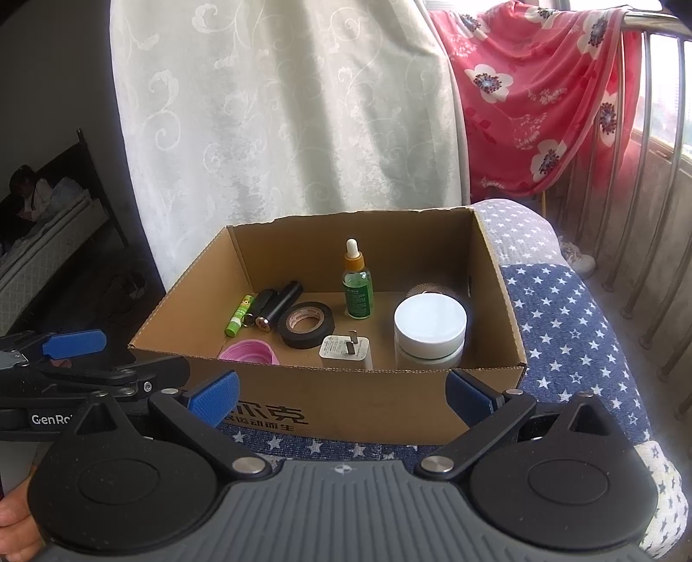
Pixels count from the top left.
Is the bottle located at (357,279) narrower than a width of 2 cm?
A) No
B) Yes
A)
hey, quick one: if someone slid the bottle located at (357,279) over to the box located at (296,397), would it be getting closer to the camera or farther from it?
A) farther
B) closer
B)
To bring the bottle located at (357,279) over to the box located at (296,397), does the robot need to move it down or up in the image?
A) up
B) down
B)
